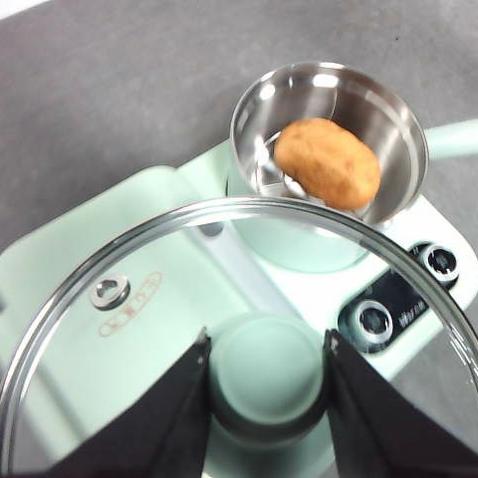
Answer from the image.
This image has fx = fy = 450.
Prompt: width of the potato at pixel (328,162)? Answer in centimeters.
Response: approx. 5.9 cm

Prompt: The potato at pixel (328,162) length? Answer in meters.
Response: approx. 0.093 m

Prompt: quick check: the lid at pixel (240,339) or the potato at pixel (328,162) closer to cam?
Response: the lid

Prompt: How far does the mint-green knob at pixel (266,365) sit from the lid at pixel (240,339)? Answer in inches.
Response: approx. 0.4 in

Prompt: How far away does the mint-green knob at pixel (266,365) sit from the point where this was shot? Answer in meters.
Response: approx. 0.105 m

